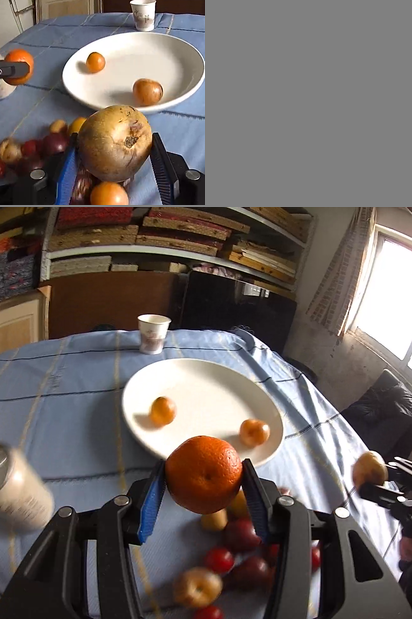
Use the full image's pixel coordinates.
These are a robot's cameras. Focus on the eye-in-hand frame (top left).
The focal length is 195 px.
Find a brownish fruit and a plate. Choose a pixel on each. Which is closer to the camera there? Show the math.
Brownish fruit: pixel (147, 91), depth ≈ 26.5 cm
Plate: pixel (165, 53), depth ≈ 39.9 cm
Depths: 26.5 < 39.9
Closer: brownish fruit
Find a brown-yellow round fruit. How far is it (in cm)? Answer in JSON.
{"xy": [115, 142], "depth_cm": 9.4}
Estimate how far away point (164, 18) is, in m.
0.576
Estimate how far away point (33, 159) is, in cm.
20.8
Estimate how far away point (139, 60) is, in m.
0.398
